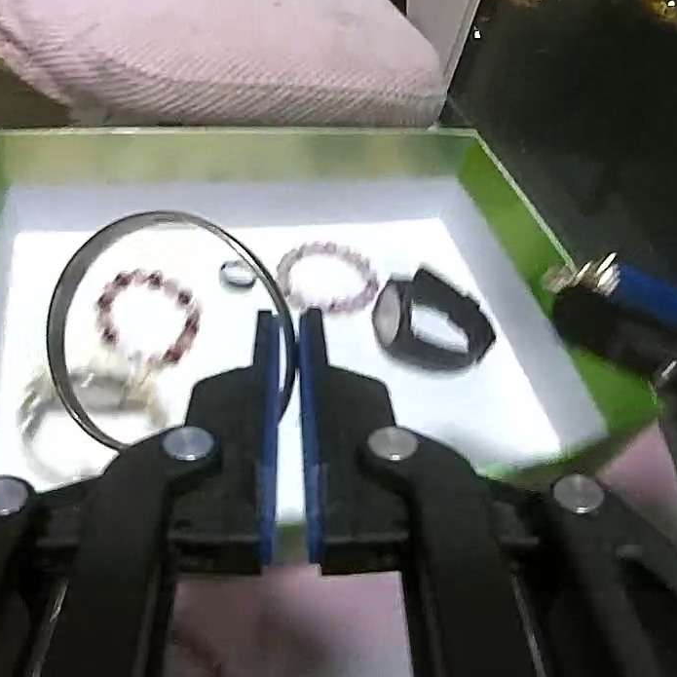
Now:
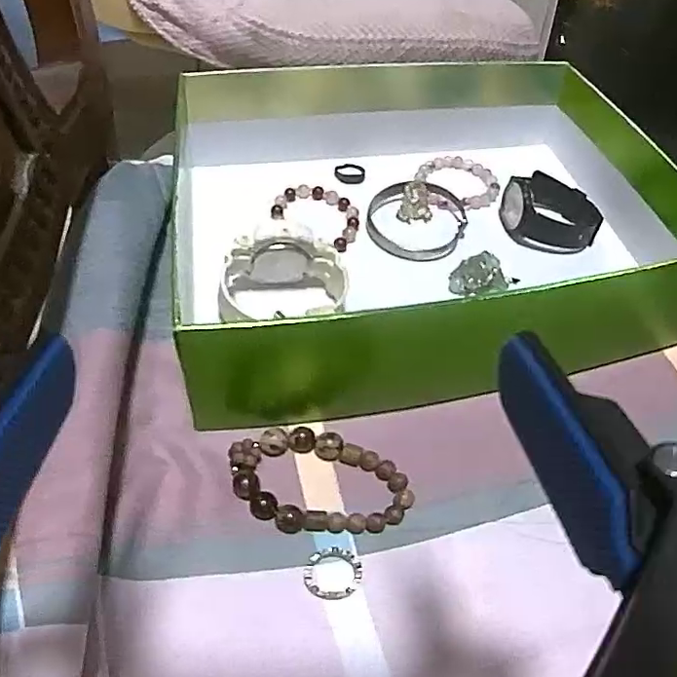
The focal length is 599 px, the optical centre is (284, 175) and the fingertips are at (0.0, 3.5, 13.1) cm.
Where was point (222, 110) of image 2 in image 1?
[48, 173]
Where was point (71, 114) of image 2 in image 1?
out of view
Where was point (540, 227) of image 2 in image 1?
[417, 344]
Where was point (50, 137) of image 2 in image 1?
out of view
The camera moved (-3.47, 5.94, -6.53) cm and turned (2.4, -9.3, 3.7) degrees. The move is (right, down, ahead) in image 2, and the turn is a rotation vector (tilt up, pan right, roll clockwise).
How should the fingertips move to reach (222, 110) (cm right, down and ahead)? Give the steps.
Same point in image 1: (48, 173)
Lens distortion: small
With the camera's turn undone = (48, 173) rotated by (-2.4, 9.3, -3.7) degrees = (155, 209)
Disparity in y = 209 - 110 = 99 px
Pixels from centre = 209 - 175 = 34 px
Depth = (focal length * move down - pixels from centre * move ahead) / disparity = (599 * 5.94 - 34 * (-6.53)) / 99 = (3558.06 - (-222.02)) / 99 = 3780.08 / 99 = 38.2 cm
Right of the camera = (x - centre x) * depth / focal length = (222 - 284) * 38.2 / 599 = -4.0 cm
Down from the camera = (y - centre y) * depth / focal length = (110 - 175) * 38.2 / 599 = -4.1 cm
From the fingertips = (right, down, depth) - fingertips = (-4.0, -4.1, 38.2) - (0.0, 3.5, 13.1) = (-4.0, -7.6, 25.1) cm
Between the fingers? no
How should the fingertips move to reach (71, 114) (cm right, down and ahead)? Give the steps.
Same point in image 1: out of view, so can't triangulate
Estimated depth: about 28.9 cm
Right of the camera: about -10.8 cm
Down from the camera: about -3.1 cm
From the fingertips = (right, down, depth) - fingertips = (-10.8, -3.1, 28.9) - (0.0, 3.5, 13.1) = (-10.8, -6.6, 15.8) cm
Between the fingers? no
